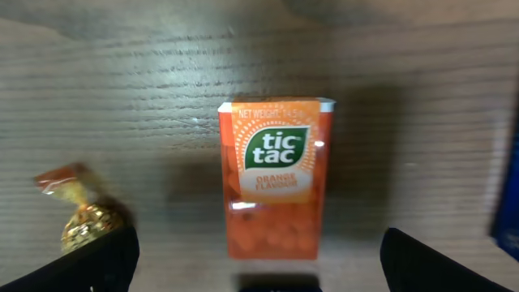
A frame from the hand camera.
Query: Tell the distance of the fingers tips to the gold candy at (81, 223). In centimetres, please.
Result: 7.0
